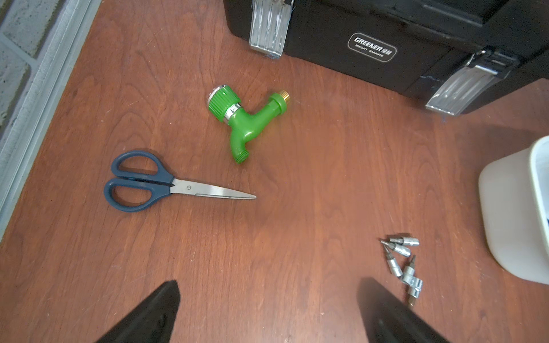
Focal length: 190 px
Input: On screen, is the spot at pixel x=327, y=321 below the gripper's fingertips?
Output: Yes.
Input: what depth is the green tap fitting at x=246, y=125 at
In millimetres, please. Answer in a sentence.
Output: Along the camera's viewing axis, the green tap fitting at x=246, y=125 is 233 mm out.
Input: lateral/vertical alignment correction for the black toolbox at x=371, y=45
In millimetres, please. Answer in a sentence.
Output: The alignment correction needed for the black toolbox at x=371, y=45 in the end effector's frame is 125 mm right and 117 mm up.
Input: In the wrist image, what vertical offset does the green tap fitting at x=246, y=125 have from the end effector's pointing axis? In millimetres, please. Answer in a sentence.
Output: In the gripper's frame, the green tap fitting at x=246, y=125 sits relative to its pointing line, up or down, at 35 mm up.
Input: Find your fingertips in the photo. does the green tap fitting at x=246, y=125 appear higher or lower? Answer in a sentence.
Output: In the photo, the green tap fitting at x=246, y=125 appears higher than the fingertips.
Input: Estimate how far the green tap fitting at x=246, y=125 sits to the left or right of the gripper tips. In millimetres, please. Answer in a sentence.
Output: The left/right displacement of the green tap fitting at x=246, y=125 relative to the tool tip is 29 mm left.
